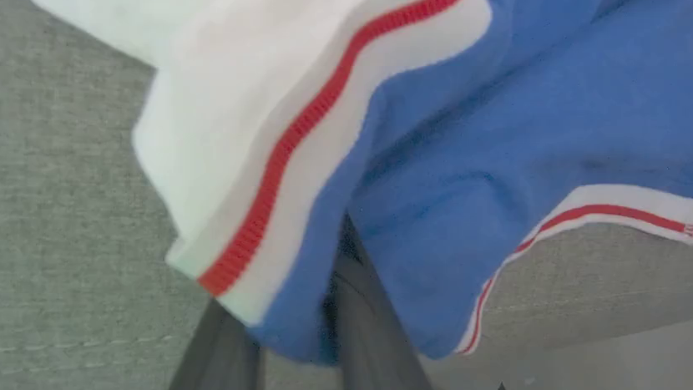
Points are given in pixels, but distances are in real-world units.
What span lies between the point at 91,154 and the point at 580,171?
6.32 inches

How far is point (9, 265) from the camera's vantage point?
9.2 cm

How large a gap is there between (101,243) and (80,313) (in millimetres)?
19

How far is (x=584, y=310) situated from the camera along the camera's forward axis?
205 millimetres

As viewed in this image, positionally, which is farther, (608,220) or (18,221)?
(608,220)

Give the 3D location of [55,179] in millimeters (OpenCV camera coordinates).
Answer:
(-69, -3, 93)

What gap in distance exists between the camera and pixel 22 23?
0.283 ft

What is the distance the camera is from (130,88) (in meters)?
0.098

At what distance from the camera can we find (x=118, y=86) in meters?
0.097

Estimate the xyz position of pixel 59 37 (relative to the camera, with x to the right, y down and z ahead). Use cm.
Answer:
(-6.8, -3.7, 8.9)

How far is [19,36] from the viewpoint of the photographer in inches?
3.39

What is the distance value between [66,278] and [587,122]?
16.5 cm

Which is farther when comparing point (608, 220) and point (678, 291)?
point (678, 291)

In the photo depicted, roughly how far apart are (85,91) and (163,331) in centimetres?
6.7

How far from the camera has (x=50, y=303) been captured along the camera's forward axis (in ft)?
0.323

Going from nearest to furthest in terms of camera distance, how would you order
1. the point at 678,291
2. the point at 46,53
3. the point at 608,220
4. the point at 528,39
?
the point at 46,53 → the point at 528,39 → the point at 608,220 → the point at 678,291

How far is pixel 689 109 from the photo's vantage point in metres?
0.170

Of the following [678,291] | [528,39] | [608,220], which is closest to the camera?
[528,39]

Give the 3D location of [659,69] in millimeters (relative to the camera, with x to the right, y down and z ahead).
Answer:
(122, -49, 163)

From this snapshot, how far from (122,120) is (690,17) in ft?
0.723

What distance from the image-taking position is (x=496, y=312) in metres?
0.181

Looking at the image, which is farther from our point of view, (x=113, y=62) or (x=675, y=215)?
(x=675, y=215)
